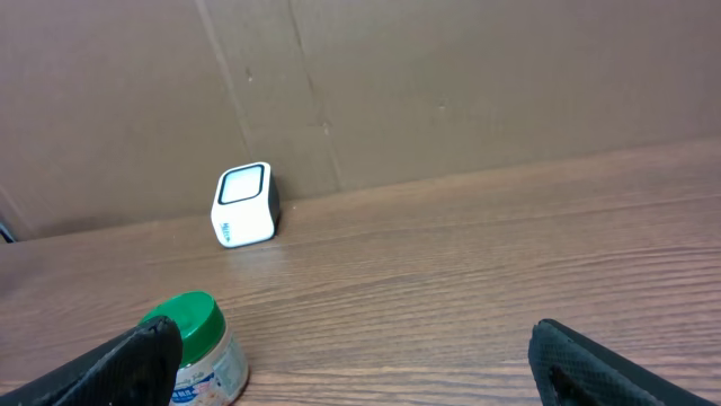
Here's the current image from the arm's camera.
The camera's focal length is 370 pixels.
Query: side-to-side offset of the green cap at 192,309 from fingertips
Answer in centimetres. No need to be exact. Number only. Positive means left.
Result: +13
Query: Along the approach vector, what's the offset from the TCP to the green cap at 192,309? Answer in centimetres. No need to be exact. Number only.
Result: 16
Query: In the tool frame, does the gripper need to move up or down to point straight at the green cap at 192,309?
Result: down
